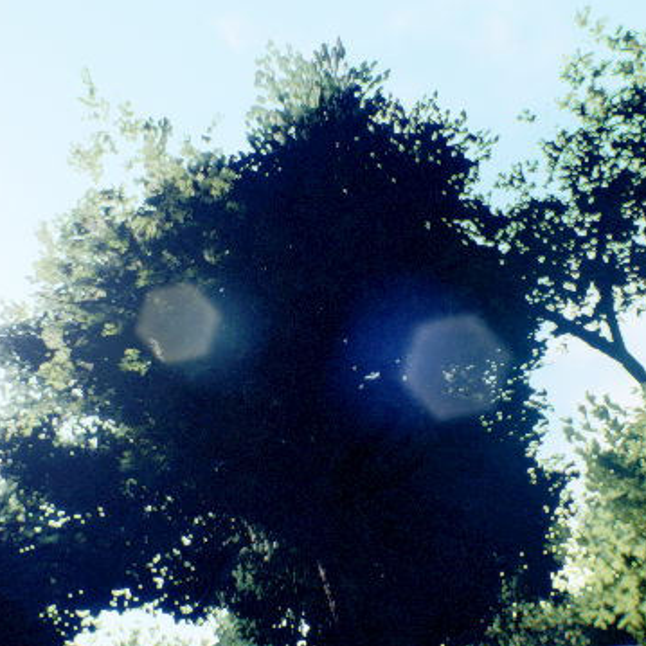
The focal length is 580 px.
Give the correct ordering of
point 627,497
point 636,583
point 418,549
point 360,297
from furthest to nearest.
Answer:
point 418,549 > point 360,297 > point 627,497 > point 636,583

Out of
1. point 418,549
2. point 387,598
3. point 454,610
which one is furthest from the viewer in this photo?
point 454,610

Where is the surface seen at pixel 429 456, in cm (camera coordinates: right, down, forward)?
(645, 819, 3530)

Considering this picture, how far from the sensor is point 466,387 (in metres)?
40.0

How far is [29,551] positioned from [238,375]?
1483 centimetres

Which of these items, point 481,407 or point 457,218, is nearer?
point 457,218

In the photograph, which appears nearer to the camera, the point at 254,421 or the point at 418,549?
the point at 254,421

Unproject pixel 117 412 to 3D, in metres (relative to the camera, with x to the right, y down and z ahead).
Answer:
(-7.98, 3.51, 21.91)

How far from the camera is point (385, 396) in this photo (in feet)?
82.7

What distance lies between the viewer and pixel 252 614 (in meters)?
37.3

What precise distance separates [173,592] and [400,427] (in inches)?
604

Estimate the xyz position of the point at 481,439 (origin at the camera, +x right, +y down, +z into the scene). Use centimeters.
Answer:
(948, 708, 3491)

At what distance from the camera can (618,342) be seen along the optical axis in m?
20.5

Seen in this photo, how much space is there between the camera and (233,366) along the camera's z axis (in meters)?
25.9

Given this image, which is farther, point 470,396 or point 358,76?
point 470,396

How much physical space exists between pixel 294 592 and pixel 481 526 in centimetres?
1293

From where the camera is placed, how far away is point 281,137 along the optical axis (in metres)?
20.8

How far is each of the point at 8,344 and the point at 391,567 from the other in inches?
1054

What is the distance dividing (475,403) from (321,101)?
20.9 metres

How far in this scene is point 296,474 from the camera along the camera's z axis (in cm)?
2320

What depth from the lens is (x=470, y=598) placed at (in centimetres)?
3805

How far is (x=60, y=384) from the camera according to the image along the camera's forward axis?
21.6m

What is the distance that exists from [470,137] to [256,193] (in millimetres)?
9818
